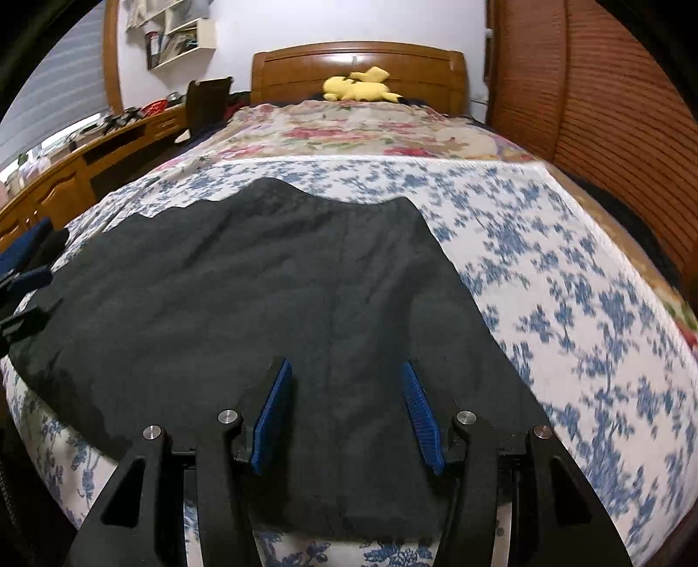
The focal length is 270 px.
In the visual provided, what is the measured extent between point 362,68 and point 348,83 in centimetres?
19.3

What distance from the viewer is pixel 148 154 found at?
1.131 metres

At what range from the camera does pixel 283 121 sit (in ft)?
3.705

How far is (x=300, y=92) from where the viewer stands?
4.348 feet

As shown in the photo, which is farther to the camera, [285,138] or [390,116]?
[390,116]

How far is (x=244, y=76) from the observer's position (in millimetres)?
1314

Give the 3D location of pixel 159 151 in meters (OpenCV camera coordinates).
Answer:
(-1.150, -0.906, 1.207)

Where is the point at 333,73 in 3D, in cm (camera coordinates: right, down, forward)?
(-6.9, -136.3, 124.4)

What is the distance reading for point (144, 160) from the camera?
112.7cm

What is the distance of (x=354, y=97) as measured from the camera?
1.196m

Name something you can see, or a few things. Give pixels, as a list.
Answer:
- blue-floral bed (567, 305)

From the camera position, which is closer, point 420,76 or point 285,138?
point 285,138

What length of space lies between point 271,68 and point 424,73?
0.968 meters

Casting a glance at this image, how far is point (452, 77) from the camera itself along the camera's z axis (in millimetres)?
1160

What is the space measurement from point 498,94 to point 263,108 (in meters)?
1.308

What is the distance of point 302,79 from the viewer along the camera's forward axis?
1278 millimetres

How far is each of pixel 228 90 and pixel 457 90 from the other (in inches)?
53.81
